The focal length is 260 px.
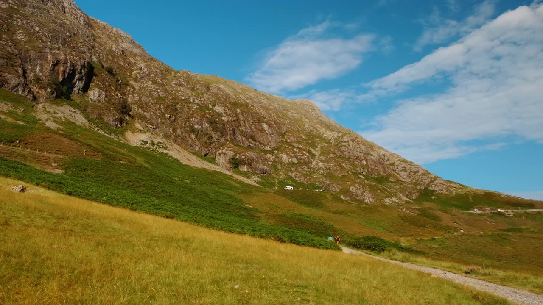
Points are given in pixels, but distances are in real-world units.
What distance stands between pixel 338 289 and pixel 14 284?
12.3 meters

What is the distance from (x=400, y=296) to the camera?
531 inches

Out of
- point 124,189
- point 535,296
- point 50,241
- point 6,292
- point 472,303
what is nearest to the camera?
point 6,292

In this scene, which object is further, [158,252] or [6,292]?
[158,252]

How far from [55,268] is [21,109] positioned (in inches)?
3166

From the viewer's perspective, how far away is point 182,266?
11773mm

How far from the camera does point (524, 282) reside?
22.7m

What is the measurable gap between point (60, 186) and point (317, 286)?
102ft

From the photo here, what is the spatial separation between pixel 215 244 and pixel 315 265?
6777 millimetres

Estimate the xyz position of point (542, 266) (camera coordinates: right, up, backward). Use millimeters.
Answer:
(39577, -16643, -38062)

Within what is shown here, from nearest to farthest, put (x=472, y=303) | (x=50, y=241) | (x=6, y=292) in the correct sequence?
(x=6, y=292), (x=50, y=241), (x=472, y=303)

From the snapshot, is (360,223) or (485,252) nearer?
(485,252)

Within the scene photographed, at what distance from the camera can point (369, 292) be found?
13.0 meters

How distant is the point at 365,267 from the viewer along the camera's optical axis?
18906 millimetres

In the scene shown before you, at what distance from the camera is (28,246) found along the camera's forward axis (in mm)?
10391

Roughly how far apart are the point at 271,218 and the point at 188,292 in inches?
1629

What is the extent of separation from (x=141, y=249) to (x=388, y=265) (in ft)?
62.3

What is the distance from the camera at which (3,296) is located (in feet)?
23.0

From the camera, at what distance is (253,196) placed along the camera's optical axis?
69.6 metres

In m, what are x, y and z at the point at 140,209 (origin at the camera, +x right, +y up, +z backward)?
(-14.89, -6.42, -29.55)

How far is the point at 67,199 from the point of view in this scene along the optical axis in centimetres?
2303

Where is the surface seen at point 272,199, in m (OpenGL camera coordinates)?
(0.17, -12.47, -68.69)

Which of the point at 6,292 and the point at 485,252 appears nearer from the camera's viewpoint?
the point at 6,292
